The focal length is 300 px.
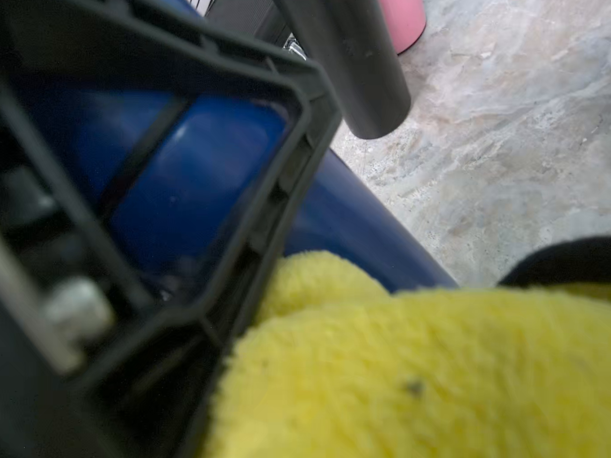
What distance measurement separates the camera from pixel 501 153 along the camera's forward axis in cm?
23.5

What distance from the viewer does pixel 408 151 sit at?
0.279m

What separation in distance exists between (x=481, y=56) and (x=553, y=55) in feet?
0.174

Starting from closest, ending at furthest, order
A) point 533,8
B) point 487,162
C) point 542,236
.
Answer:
point 542,236, point 487,162, point 533,8

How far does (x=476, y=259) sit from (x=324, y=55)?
181 millimetres

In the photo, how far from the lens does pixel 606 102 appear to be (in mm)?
212

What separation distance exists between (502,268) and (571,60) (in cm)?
16.4

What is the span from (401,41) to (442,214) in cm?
18.9

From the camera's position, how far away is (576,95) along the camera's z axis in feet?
0.736

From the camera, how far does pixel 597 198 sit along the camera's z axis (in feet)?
0.634

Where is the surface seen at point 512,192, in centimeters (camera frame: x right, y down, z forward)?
(14.9, -2.4, 22.0)

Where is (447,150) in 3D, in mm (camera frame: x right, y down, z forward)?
(120, -62, 260)

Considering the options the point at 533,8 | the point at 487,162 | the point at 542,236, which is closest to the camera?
the point at 542,236

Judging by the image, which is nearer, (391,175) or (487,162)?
(487,162)

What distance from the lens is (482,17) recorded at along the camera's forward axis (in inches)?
11.60

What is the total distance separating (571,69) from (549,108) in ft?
0.112

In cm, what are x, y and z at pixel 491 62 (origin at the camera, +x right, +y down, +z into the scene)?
(16.3, -13.6, 27.1)

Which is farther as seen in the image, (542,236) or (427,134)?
(427,134)

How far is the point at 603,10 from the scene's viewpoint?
23.9 centimetres

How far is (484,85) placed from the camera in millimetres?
266

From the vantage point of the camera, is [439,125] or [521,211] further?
[439,125]

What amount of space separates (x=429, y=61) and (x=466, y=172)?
0.130 meters

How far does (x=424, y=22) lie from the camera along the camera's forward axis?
324mm
